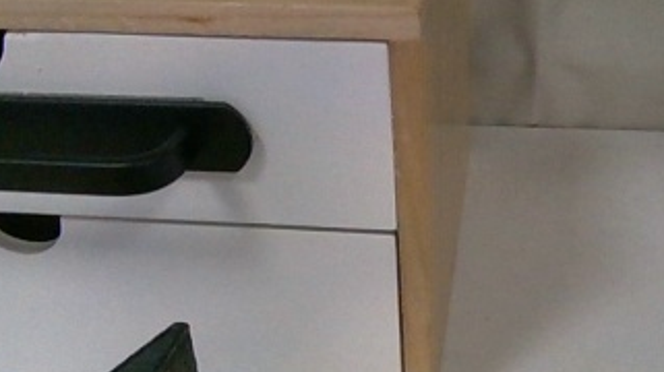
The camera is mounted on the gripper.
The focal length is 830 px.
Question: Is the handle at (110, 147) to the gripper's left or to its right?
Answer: Left

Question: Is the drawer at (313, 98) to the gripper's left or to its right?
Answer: Left

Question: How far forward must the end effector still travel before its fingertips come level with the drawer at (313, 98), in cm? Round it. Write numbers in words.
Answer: Nineteen centimetres

